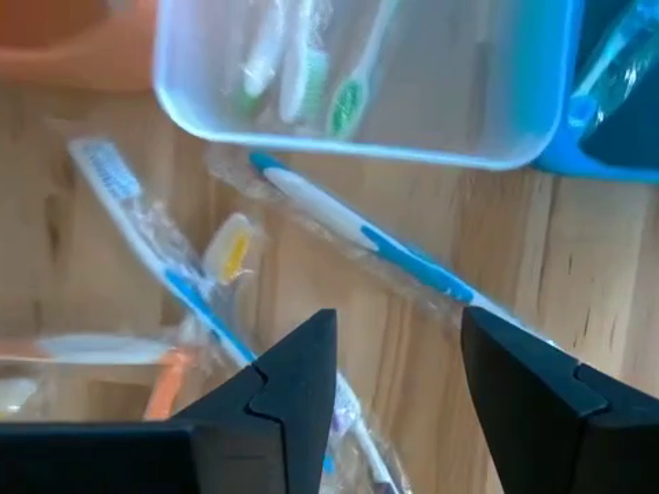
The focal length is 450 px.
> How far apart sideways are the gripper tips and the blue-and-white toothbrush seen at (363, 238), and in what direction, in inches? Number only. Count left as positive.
+0.5
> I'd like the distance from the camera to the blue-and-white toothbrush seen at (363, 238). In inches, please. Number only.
8.0
